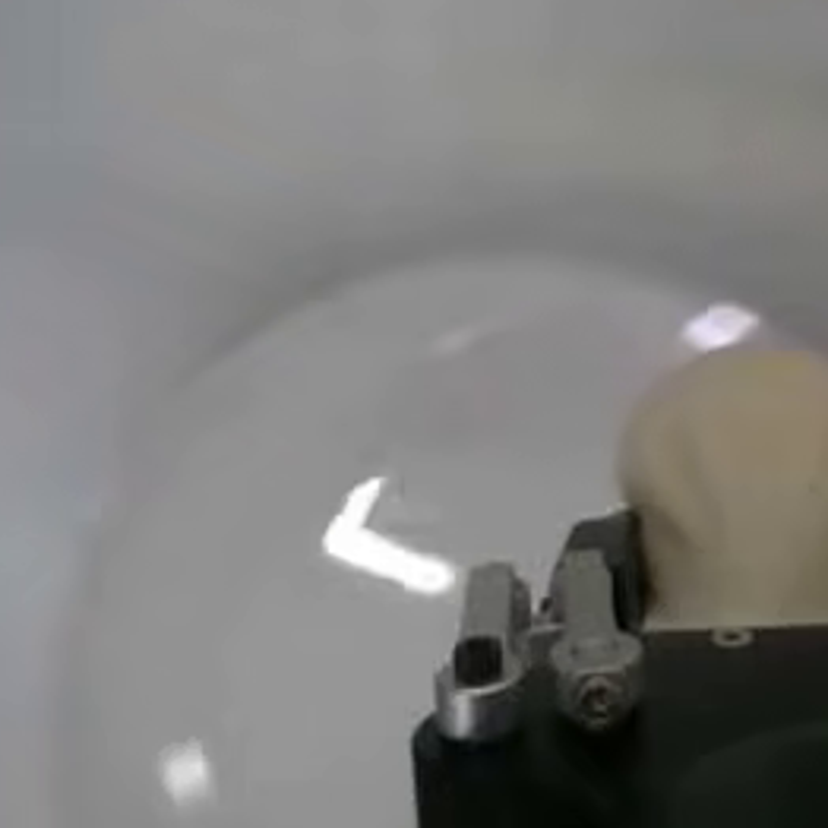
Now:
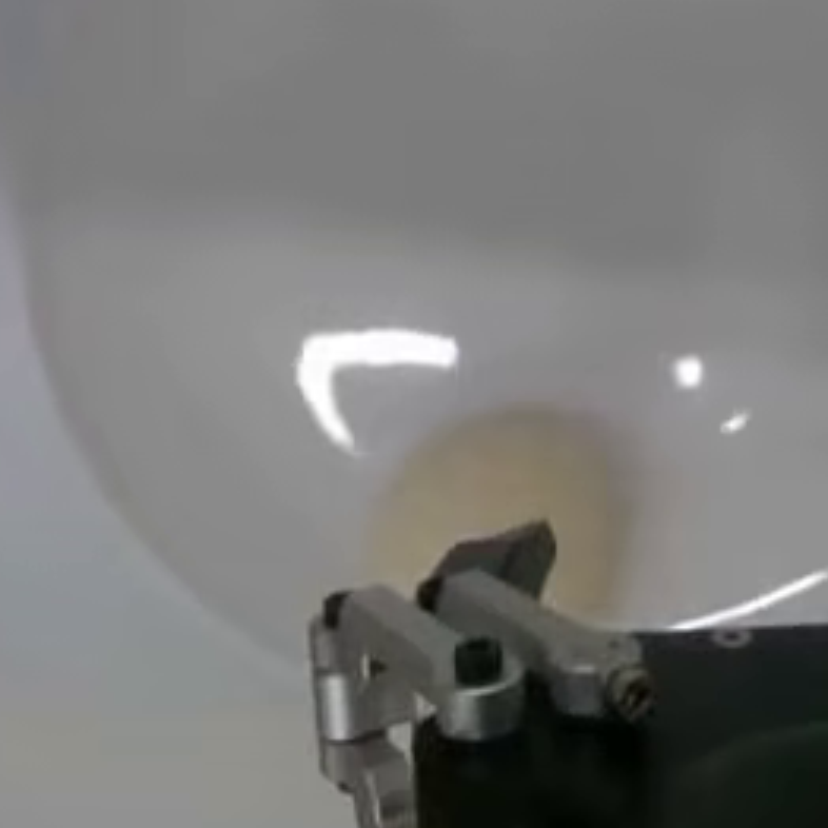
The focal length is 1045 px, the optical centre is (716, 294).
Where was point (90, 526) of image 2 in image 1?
out of view
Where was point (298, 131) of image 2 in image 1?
[307, 575]
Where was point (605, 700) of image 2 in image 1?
on the gripper
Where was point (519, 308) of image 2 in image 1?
hidden
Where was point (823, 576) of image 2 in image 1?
out of view
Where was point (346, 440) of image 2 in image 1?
out of view
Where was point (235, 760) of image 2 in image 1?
out of view
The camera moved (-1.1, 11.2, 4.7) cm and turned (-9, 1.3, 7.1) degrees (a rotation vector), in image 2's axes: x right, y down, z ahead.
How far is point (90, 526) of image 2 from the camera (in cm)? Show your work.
In image 1: out of view, so can't triangulate
Depth ≈ 33.9 cm
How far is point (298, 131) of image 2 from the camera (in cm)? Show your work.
In image 1: (307, 575)
Lens distortion: small
Without the rotation = (307, 575) rotated by (9, -1.3, -7.1) degrees = (320, 455)
Disparity in y = 455 - 131 = 324 px
Pixels from centre = 455 - 294 = 161 px
Depth = (focal length × move down - pixels from centre × move ahead) / disparity = (1045 × 11.2 - 161 × 4.7) / 324 = (11704 - 756.7) / 324 = 10947.3 / 324 = 33.8 cm
